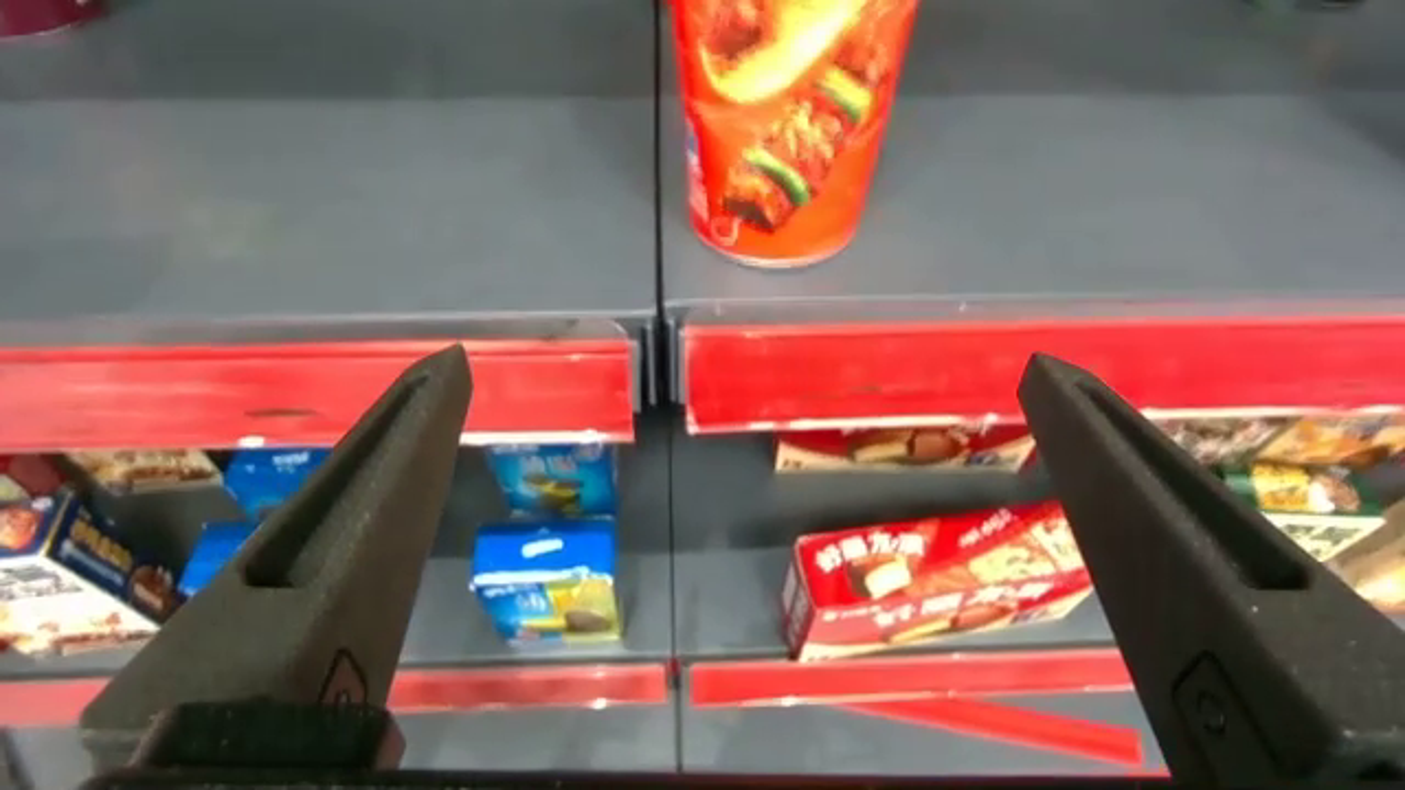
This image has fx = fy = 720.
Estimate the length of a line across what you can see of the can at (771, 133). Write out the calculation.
Actual span ~ 6.6 cm
Opposite edges: (686, 133), (883, 133)
Span in pixels = 883 - 686 = 197 px
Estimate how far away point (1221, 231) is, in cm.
28.2
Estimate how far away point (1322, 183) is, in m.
0.299
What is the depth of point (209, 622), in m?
0.069
